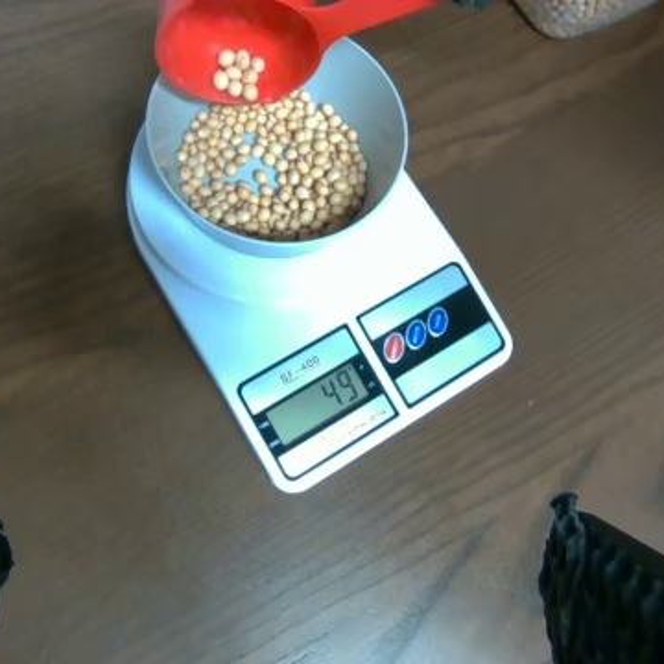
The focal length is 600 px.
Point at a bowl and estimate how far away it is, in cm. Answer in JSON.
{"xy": [351, 83], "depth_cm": 30.0}
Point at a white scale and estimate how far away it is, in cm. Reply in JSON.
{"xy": [345, 332], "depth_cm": 31.2}
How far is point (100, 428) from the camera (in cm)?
30.8
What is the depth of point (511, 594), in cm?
30.5
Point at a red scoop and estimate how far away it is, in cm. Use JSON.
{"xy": [277, 28], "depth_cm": 23.5}
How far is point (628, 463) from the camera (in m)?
0.330
